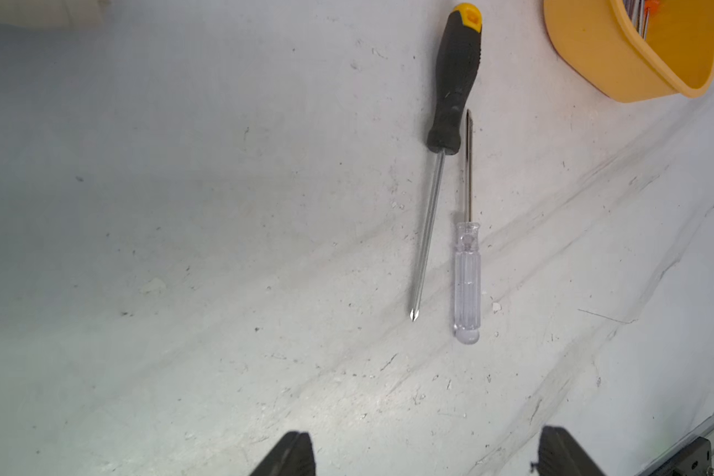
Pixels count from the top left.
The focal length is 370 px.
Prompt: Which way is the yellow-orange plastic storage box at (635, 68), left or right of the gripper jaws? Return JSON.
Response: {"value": "right"}

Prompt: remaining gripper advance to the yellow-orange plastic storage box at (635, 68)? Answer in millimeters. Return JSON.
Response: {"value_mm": 232}

